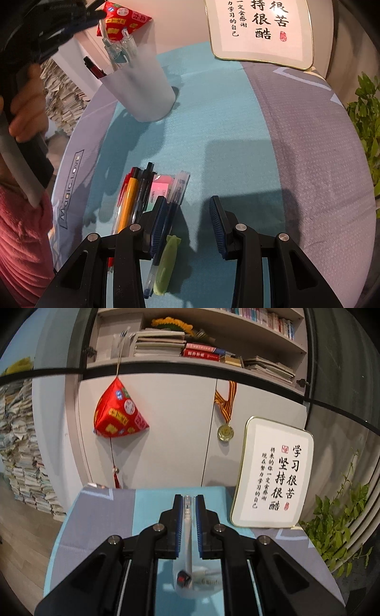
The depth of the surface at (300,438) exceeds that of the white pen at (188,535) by 0.15 metres.
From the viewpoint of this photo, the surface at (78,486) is 0.49 metres away.
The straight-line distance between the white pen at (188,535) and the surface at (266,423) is 0.27 metres.
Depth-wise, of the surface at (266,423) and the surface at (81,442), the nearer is the surface at (266,423).
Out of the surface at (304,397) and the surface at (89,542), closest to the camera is the surface at (89,542).
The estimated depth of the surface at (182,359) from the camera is 0.41 metres.
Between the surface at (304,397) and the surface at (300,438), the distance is 0.51 metres.
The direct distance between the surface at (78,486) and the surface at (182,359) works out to 0.66 metres.
